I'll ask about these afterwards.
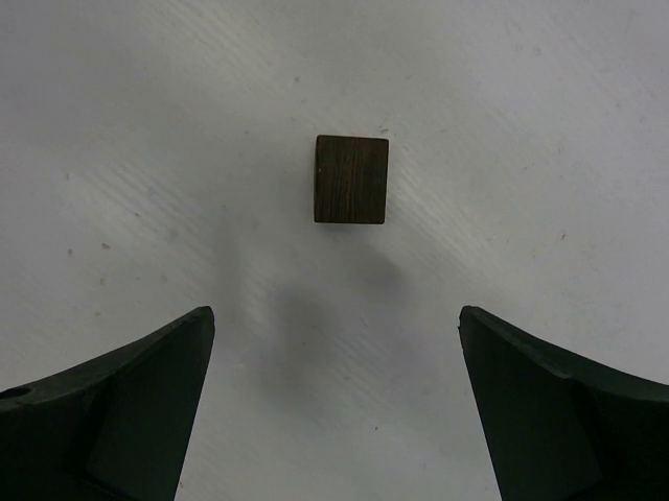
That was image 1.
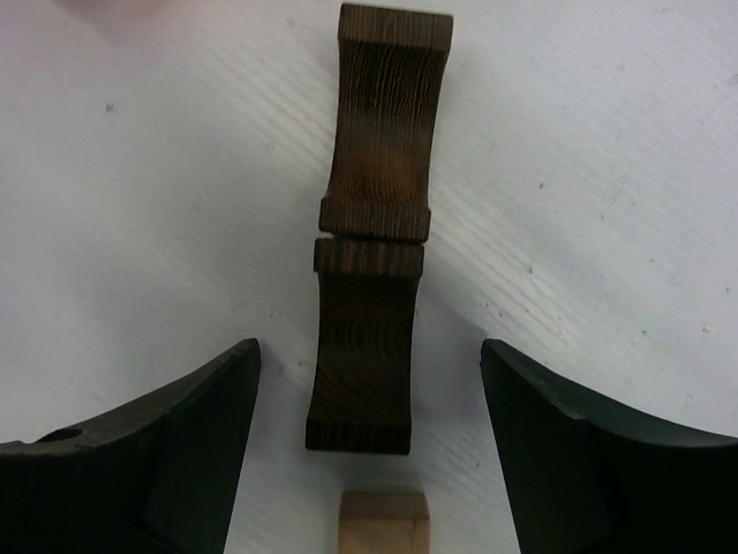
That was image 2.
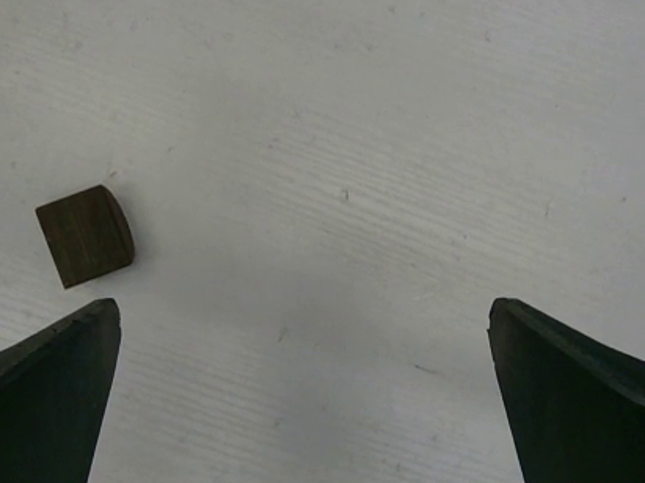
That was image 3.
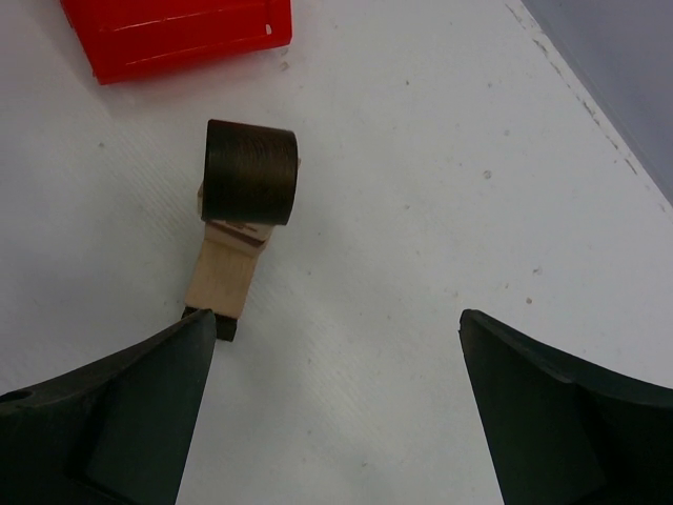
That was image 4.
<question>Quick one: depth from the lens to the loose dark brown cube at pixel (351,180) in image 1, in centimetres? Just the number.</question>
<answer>16.7</answer>
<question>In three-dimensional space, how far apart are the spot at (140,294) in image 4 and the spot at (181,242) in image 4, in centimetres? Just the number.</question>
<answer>3.6</answer>
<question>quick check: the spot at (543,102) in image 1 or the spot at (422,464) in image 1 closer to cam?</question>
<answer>spot at (543,102) in image 1</answer>
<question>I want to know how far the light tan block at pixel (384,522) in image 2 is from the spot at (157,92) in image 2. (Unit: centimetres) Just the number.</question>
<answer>15.6</answer>
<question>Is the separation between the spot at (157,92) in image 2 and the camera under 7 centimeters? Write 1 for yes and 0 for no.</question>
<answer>0</answer>
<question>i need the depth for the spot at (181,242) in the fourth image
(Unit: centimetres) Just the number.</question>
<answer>23.8</answer>
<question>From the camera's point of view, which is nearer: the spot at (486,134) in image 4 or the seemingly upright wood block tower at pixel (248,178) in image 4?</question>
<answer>seemingly upright wood block tower at pixel (248,178) in image 4</answer>
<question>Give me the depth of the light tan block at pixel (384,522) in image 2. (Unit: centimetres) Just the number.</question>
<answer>14.3</answer>
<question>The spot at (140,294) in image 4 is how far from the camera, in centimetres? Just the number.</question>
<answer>22.7</answer>
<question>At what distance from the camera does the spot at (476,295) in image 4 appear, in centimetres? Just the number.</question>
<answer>30.2</answer>
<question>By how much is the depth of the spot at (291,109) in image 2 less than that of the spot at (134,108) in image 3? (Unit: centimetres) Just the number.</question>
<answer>11.5</answer>
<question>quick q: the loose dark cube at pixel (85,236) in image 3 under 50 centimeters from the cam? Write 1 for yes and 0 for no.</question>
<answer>1</answer>
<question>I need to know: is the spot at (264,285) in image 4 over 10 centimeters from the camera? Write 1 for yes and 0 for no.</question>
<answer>1</answer>
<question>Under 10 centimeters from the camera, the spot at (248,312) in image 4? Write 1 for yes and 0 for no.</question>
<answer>0</answer>
